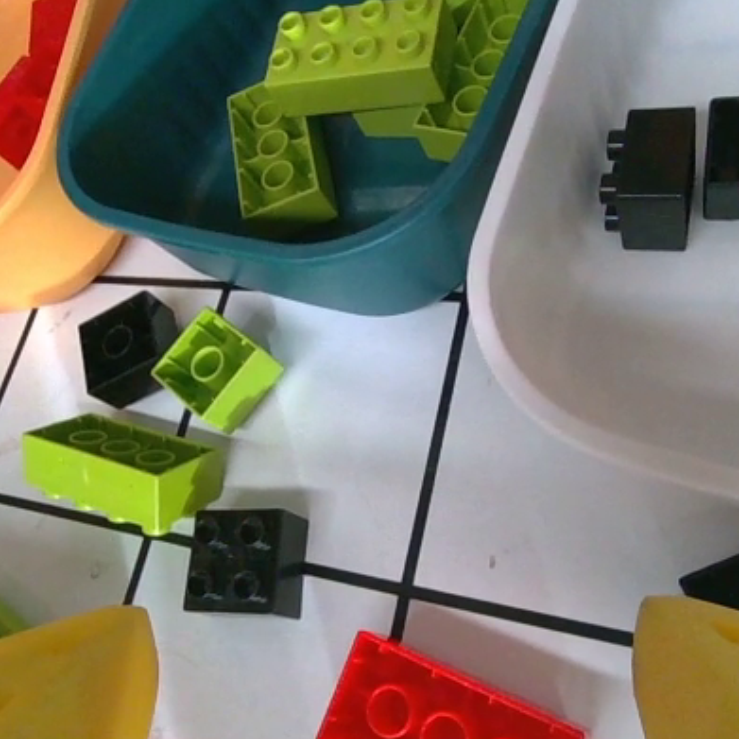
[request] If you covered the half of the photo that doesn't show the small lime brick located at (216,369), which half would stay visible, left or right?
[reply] Left
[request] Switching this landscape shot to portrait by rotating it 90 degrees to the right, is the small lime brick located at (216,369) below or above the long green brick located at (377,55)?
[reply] Above
